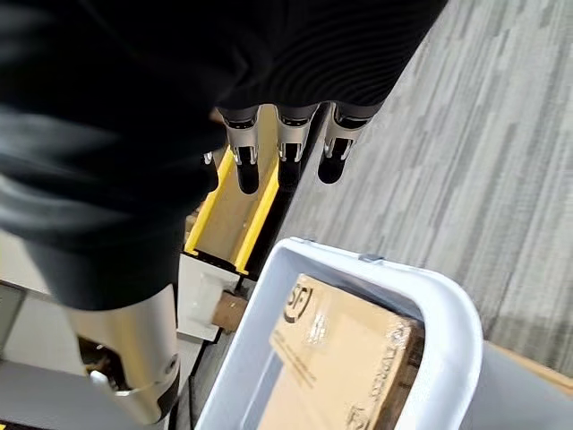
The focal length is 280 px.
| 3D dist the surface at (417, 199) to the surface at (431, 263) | 199 mm |
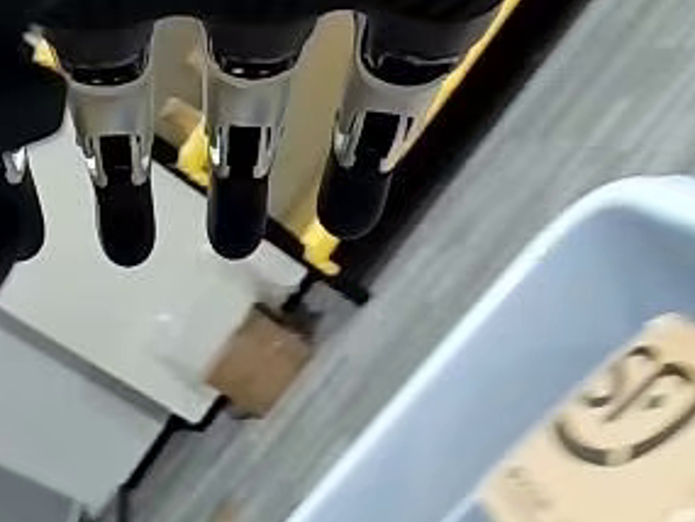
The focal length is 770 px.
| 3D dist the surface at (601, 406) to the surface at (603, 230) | 75 mm |
